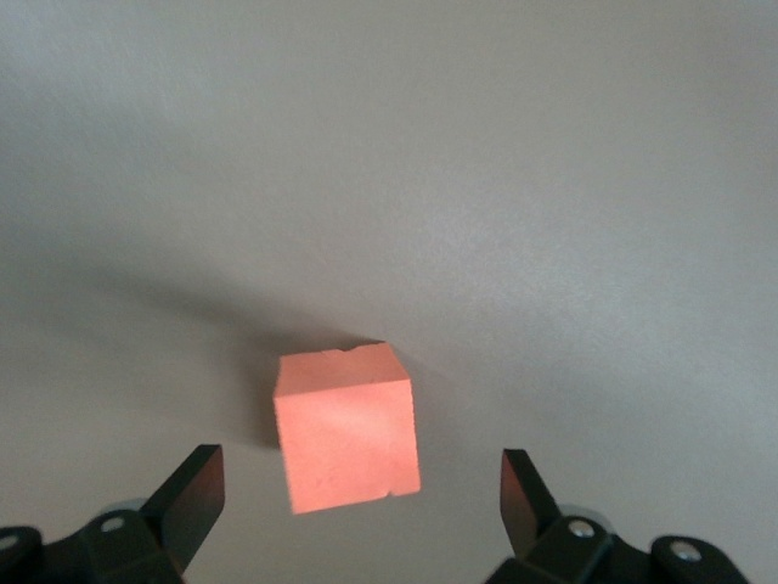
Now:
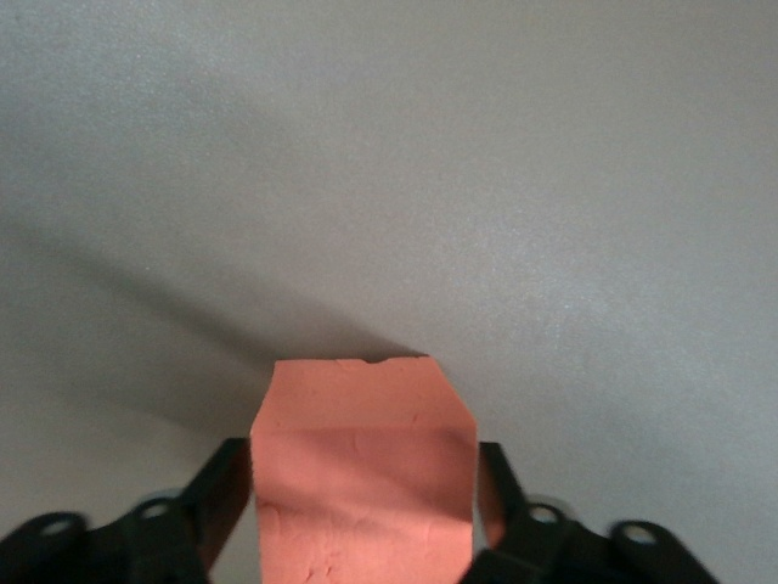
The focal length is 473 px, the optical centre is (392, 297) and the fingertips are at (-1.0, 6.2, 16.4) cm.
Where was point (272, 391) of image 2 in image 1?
[283, 373]
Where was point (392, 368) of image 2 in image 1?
[359, 352]
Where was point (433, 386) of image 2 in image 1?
[386, 361]
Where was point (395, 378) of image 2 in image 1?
[361, 359]
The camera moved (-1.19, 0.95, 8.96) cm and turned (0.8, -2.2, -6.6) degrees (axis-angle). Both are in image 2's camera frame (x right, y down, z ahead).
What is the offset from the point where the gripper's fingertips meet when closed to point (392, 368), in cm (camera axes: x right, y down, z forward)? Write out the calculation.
In image 1: (359, 352)
Lens distortion: small
Corrected for the turn = (359, 352) rotated by (-0.8, 2.2, 6.6) degrees = (371, 355)
Disparity in x = 371 - 392 = -21 px
Pixels from centre = 371 - 392 = -21 px
Depth = (focal length * move right - pixels from centre * move ahead) / disparity = (473 * (-1.19) - (-21) * 8.96) / (-21) = (-562.87 - (-188.16)) / (-21) = -374.71 / (-21) = 17.8 cm
Right of the camera = (x - centre x) * depth / focal length = (392 - 392) * 17.8 / 473 = 0.0 cm
Down from the camera = (y - centre y) * depth / focal length = (368 - 297) * 17.8 / 473 = 2.7 cm
From the fingertips = (right, down, depth) - fingertips = (0.0, 2.7, 17.8) - (-1.0, 6.2, 16.4) = (1.0, -3.5, 1.4) cm
Between the fingers? no
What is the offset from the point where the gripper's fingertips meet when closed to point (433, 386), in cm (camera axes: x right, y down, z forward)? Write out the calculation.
In image 1: (386, 361)
Lens distortion: small
Corrected for the turn = (386, 361) rotated by (-0.8, 2.2, 6.6) degrees = (396, 368)
Disparity in x = 396 - 433 = -37 px
Pixels from centre = 396 - 392 = 4 px
Depth = (focal length * move right - pixels from centre * move ahead) / disparity = (473 * (-1.19) - 4 * 8.96) / (-37) = (-562.87 - 35.84) / (-37) = -598.71 / (-37) = 16.2 cm
Right of the camera = (x - centre x) * depth / focal length = (433 - 392) * 16.2 / 473 = 1.4 cm
Down from the camera = (y - centre y) * depth / focal length = (386 - 297) * 16.2 / 473 = 3.0 cm
From the fingertips = (right, down, depth) - fingertips = (1.4, 3.0, 16.2) - (-1.0, 6.2, 16.4) = (2.4, -3.2, -0.2) cm
Between the fingers? no
